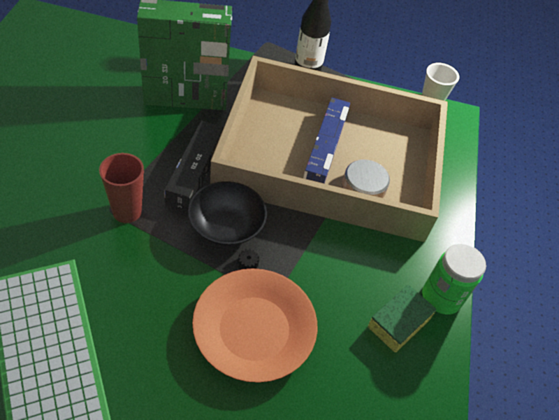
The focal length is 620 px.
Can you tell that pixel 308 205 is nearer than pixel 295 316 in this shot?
No

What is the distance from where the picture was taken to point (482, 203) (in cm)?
206.9

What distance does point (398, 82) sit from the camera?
2.40 meters

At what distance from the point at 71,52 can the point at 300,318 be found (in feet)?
2.51

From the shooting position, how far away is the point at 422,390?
3.099 ft

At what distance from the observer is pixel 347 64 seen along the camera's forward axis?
7.974 feet

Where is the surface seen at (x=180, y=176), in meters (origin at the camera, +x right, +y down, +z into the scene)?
(-0.174, -0.060, 1.096)

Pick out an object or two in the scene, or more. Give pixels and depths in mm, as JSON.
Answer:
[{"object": "box", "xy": [193, 165], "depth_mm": 1114}, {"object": "cup", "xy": [123, 194], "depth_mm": 993}, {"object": "jar", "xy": [454, 278], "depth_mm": 952}]

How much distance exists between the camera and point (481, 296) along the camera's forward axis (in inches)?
72.59

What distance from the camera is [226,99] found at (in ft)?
4.21

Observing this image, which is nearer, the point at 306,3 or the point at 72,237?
the point at 72,237

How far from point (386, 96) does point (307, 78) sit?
0.17 m

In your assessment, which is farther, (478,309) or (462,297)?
(478,309)

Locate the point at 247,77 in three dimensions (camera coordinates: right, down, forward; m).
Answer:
(-0.064, -0.259, 1.218)

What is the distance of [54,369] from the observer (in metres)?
0.88

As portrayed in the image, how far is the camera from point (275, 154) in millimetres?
1201

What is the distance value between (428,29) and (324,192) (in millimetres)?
1811

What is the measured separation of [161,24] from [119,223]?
1.172 feet
